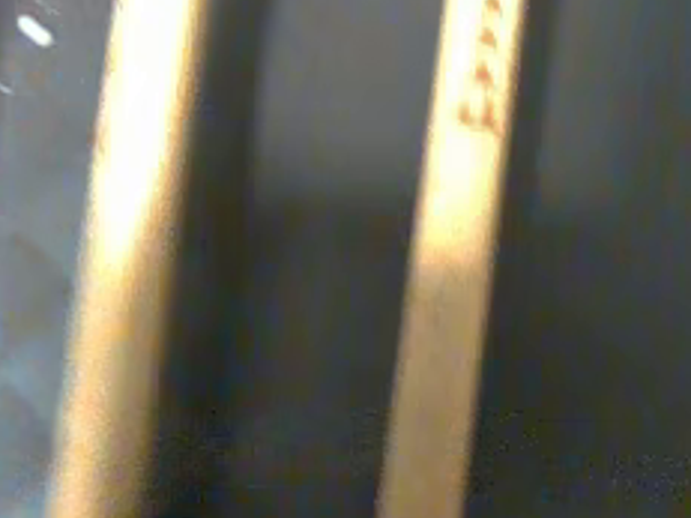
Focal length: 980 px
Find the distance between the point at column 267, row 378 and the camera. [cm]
11.1 cm
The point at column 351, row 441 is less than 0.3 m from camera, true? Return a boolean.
true
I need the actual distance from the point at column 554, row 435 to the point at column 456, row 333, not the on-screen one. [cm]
2.0 cm
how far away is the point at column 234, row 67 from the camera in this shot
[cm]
11.6 cm
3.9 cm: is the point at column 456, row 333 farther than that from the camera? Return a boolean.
true
